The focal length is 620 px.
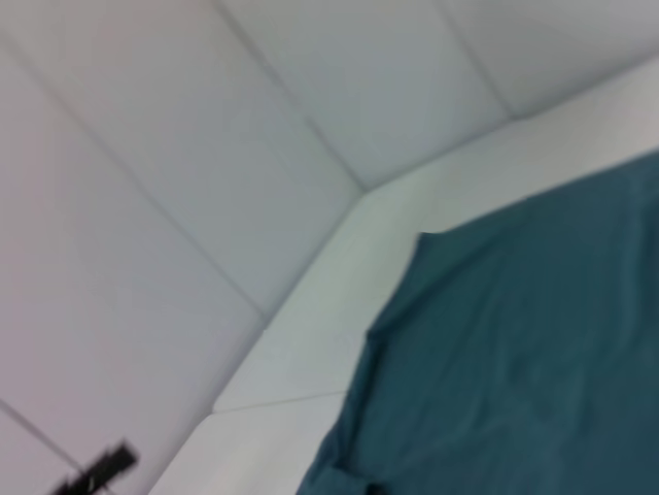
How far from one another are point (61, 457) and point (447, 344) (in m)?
0.600

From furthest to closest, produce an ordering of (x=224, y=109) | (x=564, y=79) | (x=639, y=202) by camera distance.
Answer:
(x=224, y=109) → (x=564, y=79) → (x=639, y=202)

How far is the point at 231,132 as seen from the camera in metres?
1.176

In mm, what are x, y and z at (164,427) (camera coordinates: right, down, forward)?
(-273, 284, 1005)

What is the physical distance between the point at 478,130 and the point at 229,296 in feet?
1.775

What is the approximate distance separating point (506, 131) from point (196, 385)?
67.9cm

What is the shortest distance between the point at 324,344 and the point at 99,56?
604 mm

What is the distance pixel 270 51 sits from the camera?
1.255 meters

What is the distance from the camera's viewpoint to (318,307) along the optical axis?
1.039 meters

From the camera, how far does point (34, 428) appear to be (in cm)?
89.6

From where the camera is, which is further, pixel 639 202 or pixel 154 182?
pixel 154 182

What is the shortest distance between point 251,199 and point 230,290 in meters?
0.181

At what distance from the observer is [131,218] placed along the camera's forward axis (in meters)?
1.029

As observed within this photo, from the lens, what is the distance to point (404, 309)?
0.802 m

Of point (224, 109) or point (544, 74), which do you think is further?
point (224, 109)

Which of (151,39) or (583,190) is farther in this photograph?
(151,39)

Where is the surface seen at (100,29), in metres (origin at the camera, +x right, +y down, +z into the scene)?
(-0.389, -0.365, 1.045)

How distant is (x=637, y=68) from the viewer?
91.1cm

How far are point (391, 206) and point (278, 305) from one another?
0.285 metres

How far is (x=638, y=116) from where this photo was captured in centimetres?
79.2

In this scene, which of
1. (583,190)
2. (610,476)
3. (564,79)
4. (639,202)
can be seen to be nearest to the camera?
(610,476)

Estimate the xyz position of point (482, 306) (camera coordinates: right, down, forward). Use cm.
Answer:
(16.2, 6.3, 68.8)

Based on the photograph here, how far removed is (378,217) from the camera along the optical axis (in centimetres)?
118.7
